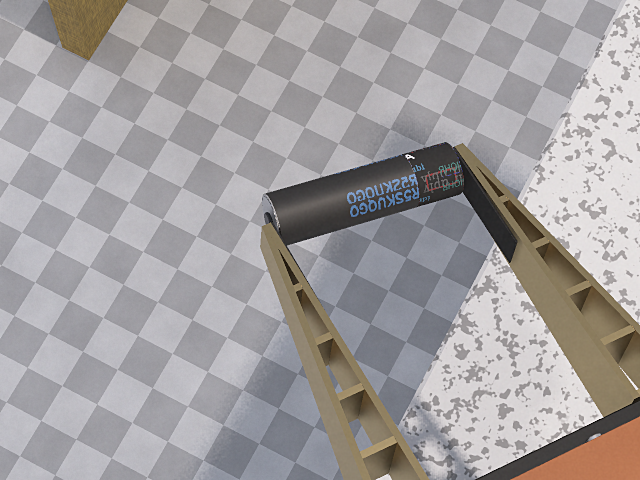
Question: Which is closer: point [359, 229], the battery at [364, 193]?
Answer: The battery at [364, 193] is the nearer one.

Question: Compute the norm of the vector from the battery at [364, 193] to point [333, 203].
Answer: It's about 11 mm.

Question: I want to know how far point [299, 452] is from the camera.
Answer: 1529 mm from the camera.

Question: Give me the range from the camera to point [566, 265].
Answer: It's 530 mm away.

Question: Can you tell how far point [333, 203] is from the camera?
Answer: It's 535 mm away.

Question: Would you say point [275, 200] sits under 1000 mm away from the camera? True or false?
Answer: True

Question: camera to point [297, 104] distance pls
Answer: Point [297, 104] sits about 1653 mm away.

